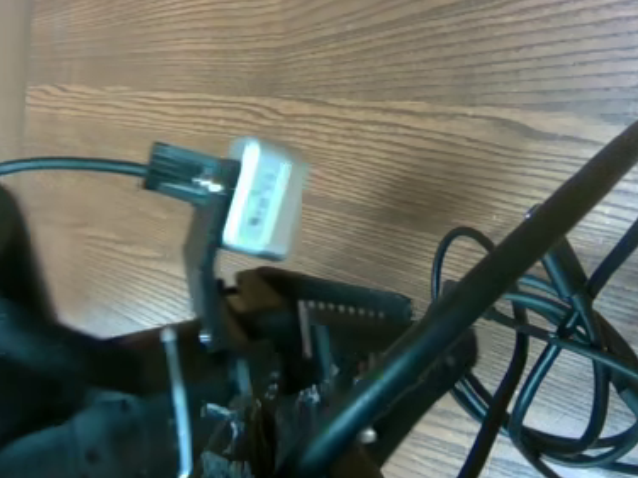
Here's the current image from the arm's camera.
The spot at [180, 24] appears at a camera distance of 20.6 inches.
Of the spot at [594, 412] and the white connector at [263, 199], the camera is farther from the spot at [594, 412].
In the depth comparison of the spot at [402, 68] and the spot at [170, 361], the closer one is the spot at [170, 361].
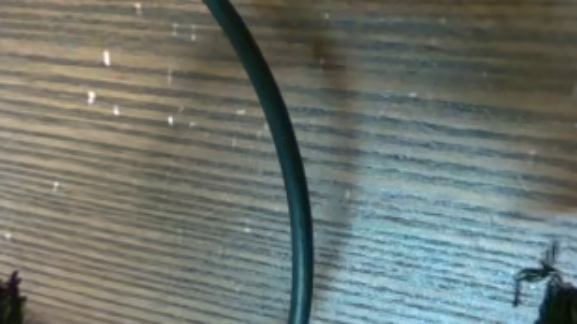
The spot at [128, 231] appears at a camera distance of 5.9 inches.
